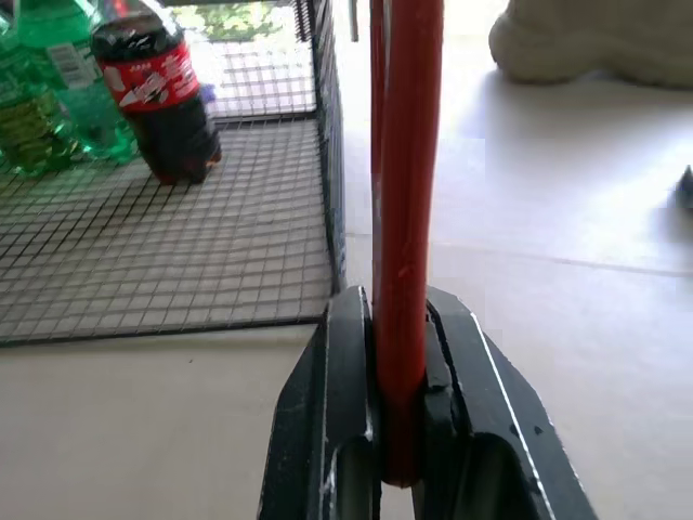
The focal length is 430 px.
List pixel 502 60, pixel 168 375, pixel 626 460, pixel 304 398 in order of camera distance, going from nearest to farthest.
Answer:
pixel 304 398 → pixel 626 460 → pixel 168 375 → pixel 502 60

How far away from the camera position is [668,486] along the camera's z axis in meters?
0.149

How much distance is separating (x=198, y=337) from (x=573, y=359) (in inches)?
7.12

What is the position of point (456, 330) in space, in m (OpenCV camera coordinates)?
(0.019, 0.012, 0.072)

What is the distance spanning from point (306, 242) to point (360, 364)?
20.5cm

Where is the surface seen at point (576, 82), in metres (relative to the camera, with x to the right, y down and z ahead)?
(0.227, -0.173, 0.409)

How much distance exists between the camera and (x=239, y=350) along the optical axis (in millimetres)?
211

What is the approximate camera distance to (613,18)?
353mm

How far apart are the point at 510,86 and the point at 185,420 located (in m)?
0.412

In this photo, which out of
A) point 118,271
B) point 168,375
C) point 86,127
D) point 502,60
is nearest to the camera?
point 168,375

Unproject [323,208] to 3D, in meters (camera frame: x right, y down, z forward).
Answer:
(-0.013, -0.036, 0.292)

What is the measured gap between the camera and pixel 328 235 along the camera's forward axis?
0.838 ft

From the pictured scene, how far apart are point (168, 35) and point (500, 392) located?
289 mm

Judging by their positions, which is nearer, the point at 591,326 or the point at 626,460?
the point at 626,460

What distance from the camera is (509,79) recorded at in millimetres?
430

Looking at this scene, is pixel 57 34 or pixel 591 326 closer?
pixel 591 326

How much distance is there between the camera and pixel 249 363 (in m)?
0.205

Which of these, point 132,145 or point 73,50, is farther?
point 132,145

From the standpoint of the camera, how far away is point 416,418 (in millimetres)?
65

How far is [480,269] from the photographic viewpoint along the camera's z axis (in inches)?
9.58

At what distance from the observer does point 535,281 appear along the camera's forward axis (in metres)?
0.232

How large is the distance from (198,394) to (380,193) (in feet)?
0.550

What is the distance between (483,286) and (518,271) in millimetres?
24
